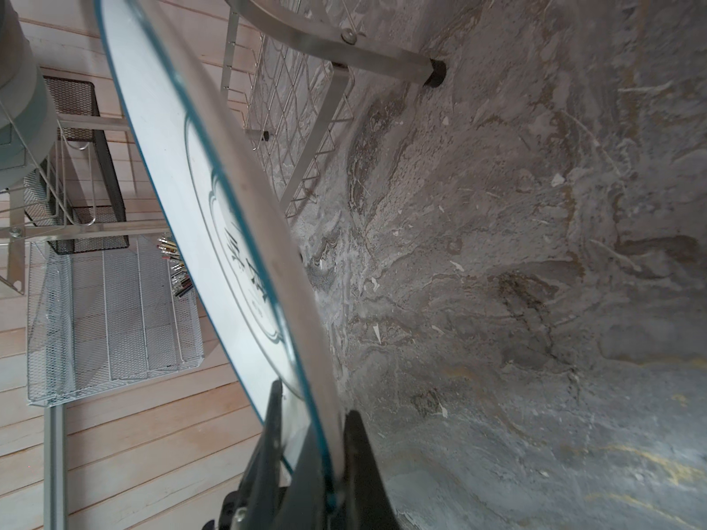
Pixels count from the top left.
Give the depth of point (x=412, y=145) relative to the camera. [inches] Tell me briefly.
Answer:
Point (x=412, y=145) sits 9.8 inches from the camera.
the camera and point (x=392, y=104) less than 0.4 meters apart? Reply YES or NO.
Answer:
YES
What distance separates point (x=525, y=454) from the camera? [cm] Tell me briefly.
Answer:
Measured from the camera, point (x=525, y=454) is 20.3 centimeters away.
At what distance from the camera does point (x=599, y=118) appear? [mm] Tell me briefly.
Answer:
The camera is separated from point (x=599, y=118) by 150 millimeters.
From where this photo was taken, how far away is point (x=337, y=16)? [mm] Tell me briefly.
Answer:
From the viewpoint of this photo, point (x=337, y=16) is 308 millimeters away.
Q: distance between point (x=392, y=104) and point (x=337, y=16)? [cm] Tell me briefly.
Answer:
The Euclidean distance from point (x=392, y=104) to point (x=337, y=16) measures 13.4 centimeters.
